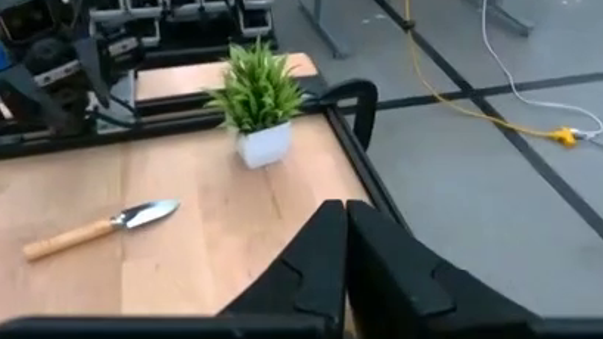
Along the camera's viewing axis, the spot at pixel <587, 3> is 3.23m out.
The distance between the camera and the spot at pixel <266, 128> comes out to 0.60m.
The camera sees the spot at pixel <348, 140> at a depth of 0.68m.
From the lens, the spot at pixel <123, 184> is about 0.62m away.
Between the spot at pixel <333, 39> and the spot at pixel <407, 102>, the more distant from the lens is the spot at pixel <333, 39>.
